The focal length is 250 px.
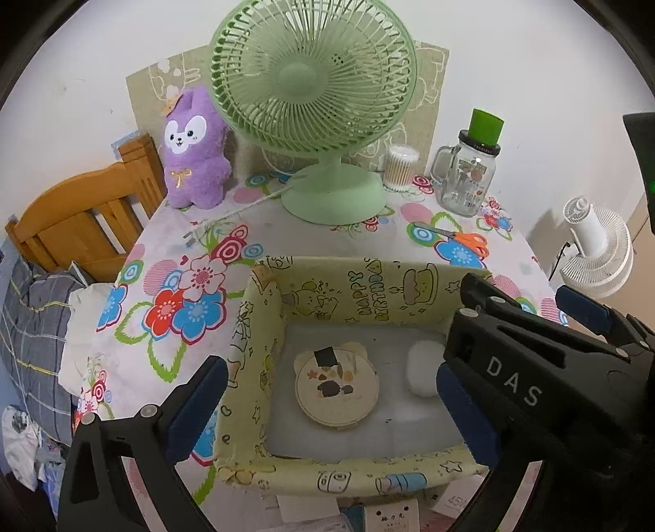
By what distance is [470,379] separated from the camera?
0.244 ft

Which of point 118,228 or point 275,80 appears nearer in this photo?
point 275,80

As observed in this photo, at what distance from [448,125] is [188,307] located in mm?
540

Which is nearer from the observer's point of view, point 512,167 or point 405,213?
point 405,213

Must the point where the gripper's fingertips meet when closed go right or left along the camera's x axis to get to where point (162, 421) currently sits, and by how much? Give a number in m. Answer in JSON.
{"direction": "left", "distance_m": 0.055}

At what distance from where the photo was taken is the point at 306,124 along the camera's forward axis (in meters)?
0.211

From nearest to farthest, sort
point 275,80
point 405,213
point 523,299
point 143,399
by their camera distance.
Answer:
point 275,80, point 143,399, point 523,299, point 405,213

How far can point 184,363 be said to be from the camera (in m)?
0.229

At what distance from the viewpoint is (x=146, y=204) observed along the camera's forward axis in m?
0.430

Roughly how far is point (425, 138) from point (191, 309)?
0.497 m

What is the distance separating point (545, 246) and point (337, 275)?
0.898 m

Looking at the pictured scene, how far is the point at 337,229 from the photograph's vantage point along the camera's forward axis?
1.154 ft

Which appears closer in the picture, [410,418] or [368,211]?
[410,418]

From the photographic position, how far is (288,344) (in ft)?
0.768

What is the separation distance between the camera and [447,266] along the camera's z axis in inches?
7.29

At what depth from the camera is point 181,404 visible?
7.0 cm

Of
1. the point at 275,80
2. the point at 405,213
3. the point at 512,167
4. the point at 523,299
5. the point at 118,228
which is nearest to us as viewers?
the point at 275,80

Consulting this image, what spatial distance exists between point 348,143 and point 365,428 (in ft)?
0.942

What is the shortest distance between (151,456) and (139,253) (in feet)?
1.308

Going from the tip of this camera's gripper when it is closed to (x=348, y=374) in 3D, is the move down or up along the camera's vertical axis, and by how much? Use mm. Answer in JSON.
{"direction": "down", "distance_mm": 43}

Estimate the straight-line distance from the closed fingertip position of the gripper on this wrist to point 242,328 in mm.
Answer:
60

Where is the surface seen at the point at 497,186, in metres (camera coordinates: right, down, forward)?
(0.414, -0.247, 0.488)

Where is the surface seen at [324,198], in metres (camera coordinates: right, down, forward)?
(-0.010, -0.134, 0.368)

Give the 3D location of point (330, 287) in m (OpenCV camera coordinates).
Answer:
(0.000, 0.001, 0.201)

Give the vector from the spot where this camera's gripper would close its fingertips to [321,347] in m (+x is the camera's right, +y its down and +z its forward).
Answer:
(-0.009, 0.023, 0.104)

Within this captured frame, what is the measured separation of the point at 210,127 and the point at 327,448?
17.63 inches

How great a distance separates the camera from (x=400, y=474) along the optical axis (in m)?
0.102
